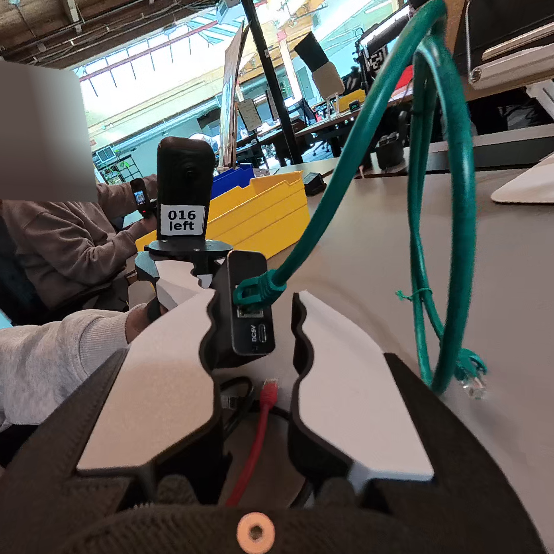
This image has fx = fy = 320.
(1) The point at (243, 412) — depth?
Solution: 249 mm
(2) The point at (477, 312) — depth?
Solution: 264 mm
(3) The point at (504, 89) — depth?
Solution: 353 mm
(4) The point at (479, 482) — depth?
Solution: 61 mm
